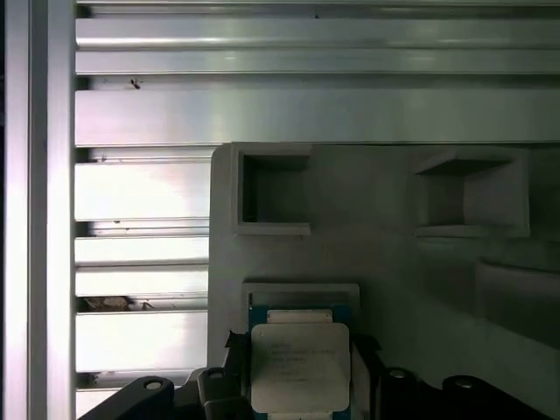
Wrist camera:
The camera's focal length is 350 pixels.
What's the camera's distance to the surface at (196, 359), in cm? approximately 18.3 centimetres
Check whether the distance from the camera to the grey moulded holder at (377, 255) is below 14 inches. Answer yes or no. yes
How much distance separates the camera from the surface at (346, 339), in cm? approximately 15.0 centimetres
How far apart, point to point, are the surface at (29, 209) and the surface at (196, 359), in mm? approximately 120 millimetres
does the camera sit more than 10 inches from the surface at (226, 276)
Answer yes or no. no
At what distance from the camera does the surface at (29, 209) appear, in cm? approximately 18.3 centimetres
